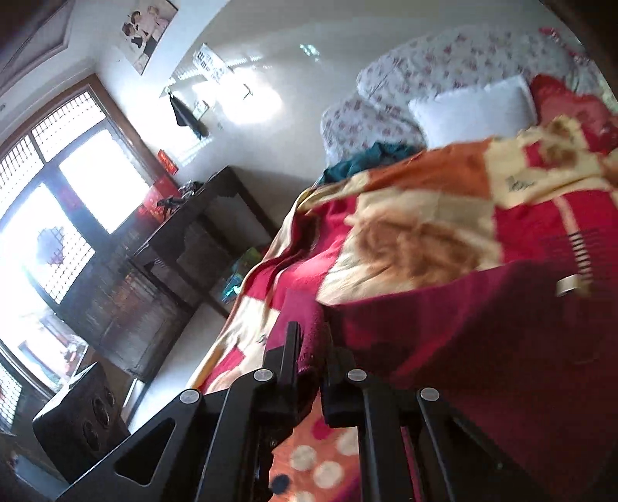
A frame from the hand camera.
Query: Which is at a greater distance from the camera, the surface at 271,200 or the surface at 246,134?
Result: The surface at 271,200, I'd say.
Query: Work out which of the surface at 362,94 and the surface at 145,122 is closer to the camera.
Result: The nearer one is the surface at 362,94.
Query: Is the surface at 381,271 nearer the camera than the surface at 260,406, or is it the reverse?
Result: The surface at 260,406 is closest.
